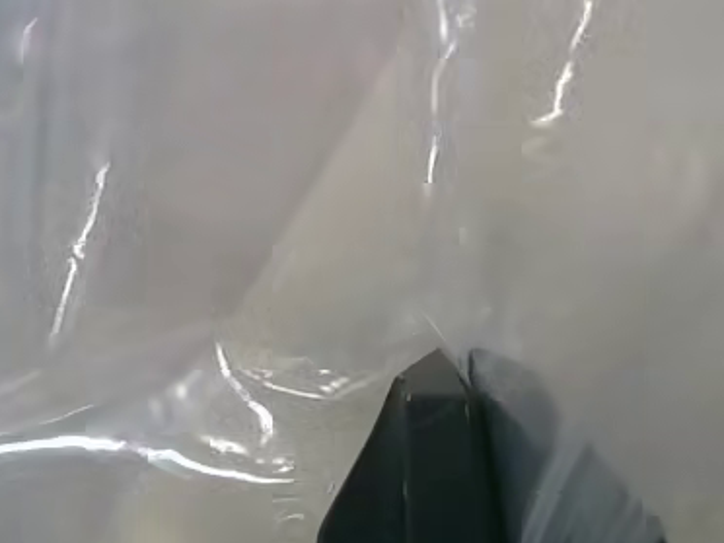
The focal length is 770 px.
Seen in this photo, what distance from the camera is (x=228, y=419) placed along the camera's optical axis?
12.4cm

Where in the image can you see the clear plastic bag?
(166, 222)

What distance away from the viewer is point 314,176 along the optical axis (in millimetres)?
140

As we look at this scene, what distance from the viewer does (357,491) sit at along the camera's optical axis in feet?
0.230

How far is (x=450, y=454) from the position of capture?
0.232 feet

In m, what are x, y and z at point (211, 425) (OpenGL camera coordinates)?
(-0.025, -0.025, -0.126)

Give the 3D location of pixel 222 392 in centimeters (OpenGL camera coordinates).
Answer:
(-2.3, -2.0, -12.6)

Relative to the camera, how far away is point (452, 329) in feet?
0.352

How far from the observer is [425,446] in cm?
7.2

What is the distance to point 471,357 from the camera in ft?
0.339

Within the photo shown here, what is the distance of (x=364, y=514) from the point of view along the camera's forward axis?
0.220 feet
